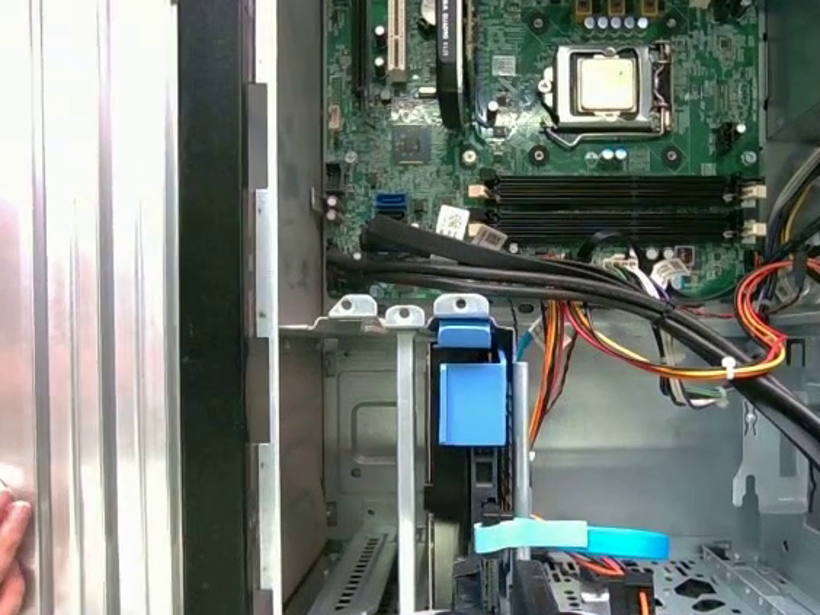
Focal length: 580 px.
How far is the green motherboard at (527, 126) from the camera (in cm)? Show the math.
Actual span ≈ 24.5 cm
Edges: (326, 126), (759, 126)
Span in the image = 759 - 326 = 433 px
Depth = focal length · actual span / span in the image = 580 · 24.5 / 433 = 32.8 cm
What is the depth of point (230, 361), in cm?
16.5
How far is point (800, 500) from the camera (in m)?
0.282
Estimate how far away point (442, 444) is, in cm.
18.4
